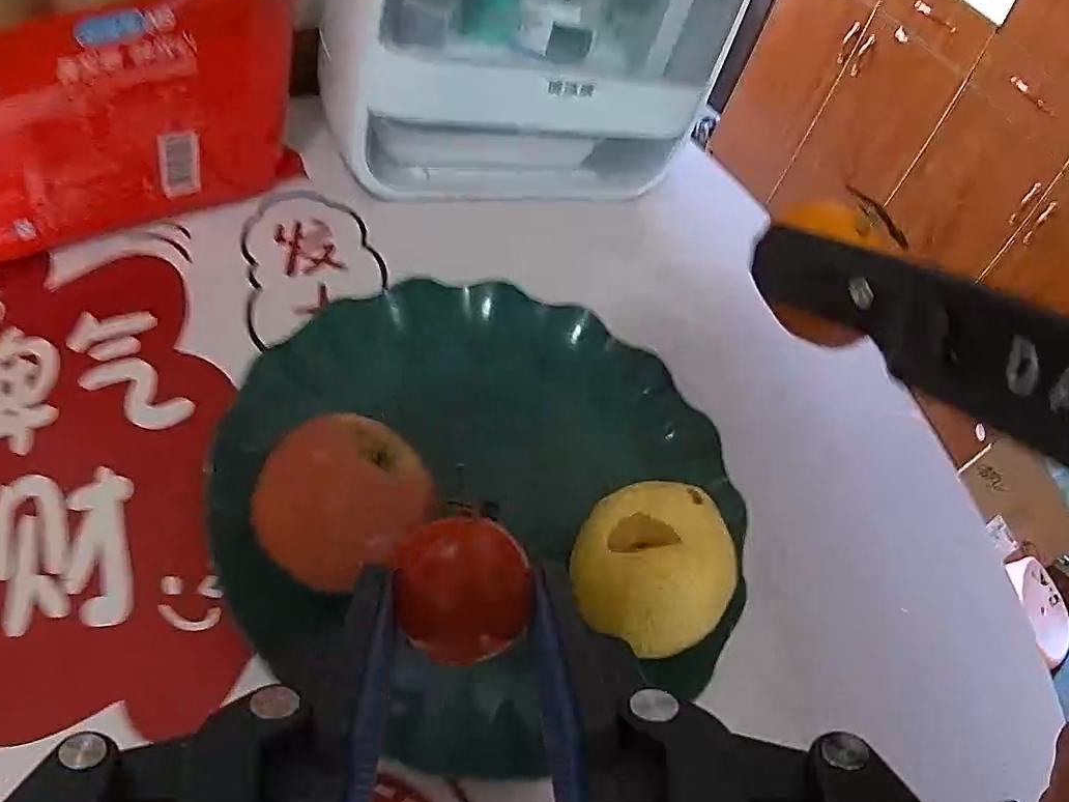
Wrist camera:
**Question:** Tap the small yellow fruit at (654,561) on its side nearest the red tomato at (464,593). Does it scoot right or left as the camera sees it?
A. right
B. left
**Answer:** A.

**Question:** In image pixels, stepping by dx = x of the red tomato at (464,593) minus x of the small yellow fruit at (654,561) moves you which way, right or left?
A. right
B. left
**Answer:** B.

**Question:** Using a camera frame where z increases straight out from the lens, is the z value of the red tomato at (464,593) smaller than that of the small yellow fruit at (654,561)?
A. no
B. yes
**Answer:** B.

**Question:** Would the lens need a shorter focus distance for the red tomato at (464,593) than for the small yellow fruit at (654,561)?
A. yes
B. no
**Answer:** A.

